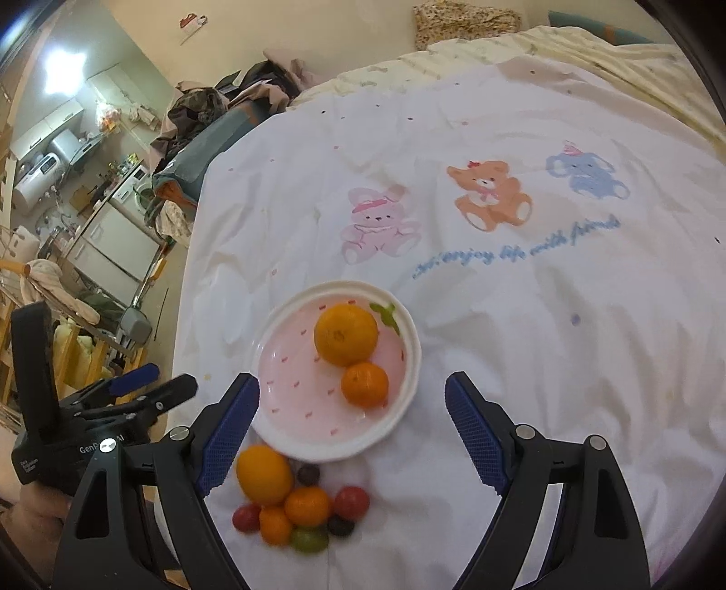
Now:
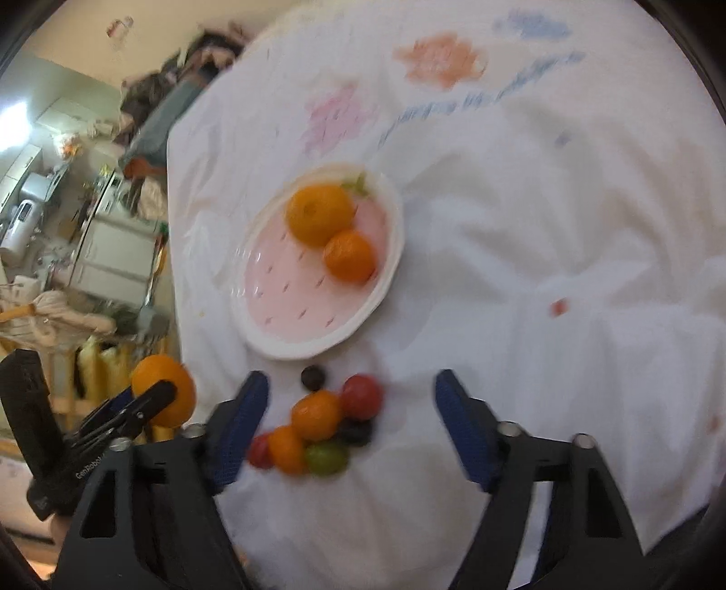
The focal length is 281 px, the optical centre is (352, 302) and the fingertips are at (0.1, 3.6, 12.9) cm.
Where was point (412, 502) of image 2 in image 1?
[378, 584]
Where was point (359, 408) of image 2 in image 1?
[347, 510]
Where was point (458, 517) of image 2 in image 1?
out of view
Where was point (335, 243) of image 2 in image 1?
[356, 373]
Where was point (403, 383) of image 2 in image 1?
[389, 499]
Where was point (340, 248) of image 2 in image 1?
[361, 381]
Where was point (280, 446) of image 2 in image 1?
[270, 525]
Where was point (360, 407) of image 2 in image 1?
[348, 510]
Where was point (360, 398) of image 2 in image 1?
[350, 503]
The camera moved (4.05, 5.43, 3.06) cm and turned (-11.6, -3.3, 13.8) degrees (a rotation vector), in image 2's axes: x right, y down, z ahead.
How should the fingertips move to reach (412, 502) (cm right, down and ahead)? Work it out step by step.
Same point in image 1: (378, 584)
Lens distortion: too large to triangulate
Depth ≈ 14.3 cm
Right of the camera ≈ 3.8 cm
Down from the camera ≈ 12.8 cm
From the fingertips = (right, down, depth) - fingertips = (3.8, 12.8, 14.3) - (0.1, 3.6, 12.9) = (3.7, 9.2, 1.4) cm
Between the fingers? no
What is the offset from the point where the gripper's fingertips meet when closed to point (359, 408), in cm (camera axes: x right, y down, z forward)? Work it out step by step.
Same point in image 1: (347, 510)
Lens distortion: too large to triangulate
Depth ≈ 18.1 cm
Right of the camera ≈ 0.5 cm
Down from the camera ≈ 7.2 cm
From the fingertips = (right, down, depth) - fingertips = (0.5, 7.2, 18.1) - (0.1, 3.6, 12.9) = (0.4, 3.6, 5.2) cm
Between the fingers? no
